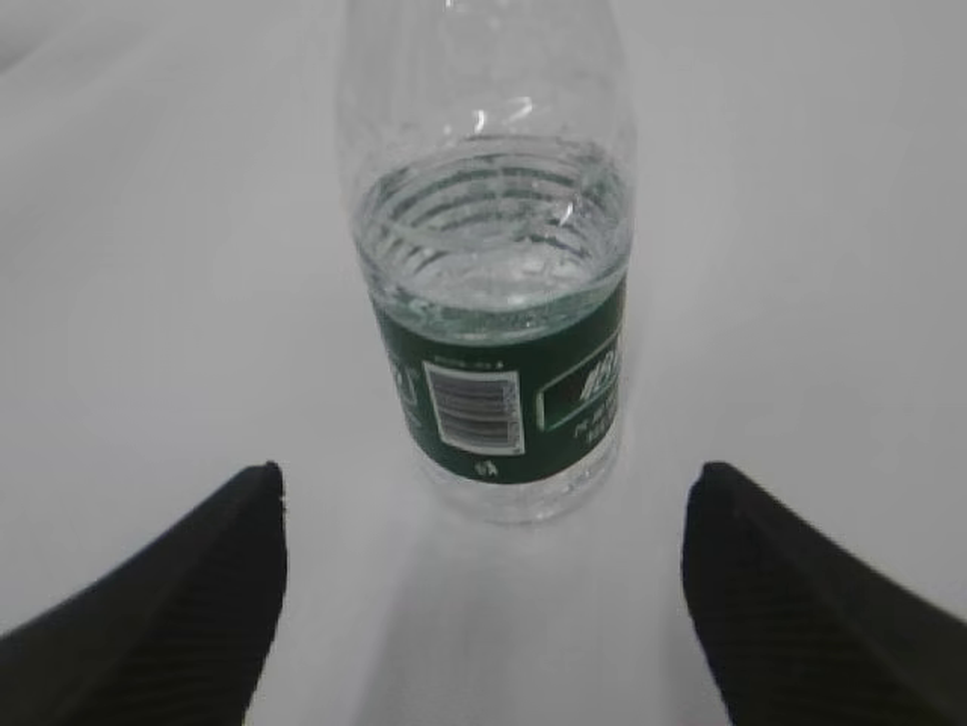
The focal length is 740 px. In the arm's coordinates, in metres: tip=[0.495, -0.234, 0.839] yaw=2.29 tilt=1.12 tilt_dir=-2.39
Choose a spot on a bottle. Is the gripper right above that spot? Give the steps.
Bottle: pixel (491, 410)
Where the gripper would land: (498, 652)
Gap right in the picture ~ 0.002 m
Gap up in the picture ~ 0.036 m
Picture right, in the arm's axes = (cos(yaw), sin(yaw)) = (cos(2.29), sin(2.29)) = (-0.659, 0.752)
Picture up, in the arm's axes = (-sin(yaw), cos(yaw)) = (-0.752, -0.659)
Move = gap right * picture right + gap up * picture up = 0.002 * (-0.659, 0.752) + 0.036 * (-0.752, -0.659) = (-0.028, -0.022) m
Goal = tip + move = (0.495, -0.234) + (-0.028, -0.022) = (0.467, -0.256) m
Length of the move = sqrt((-0.028)**2 + (-0.022)**2) = 0.036 m
Lined up (within 0.02 m)? 0.036 >= 0.02, so no
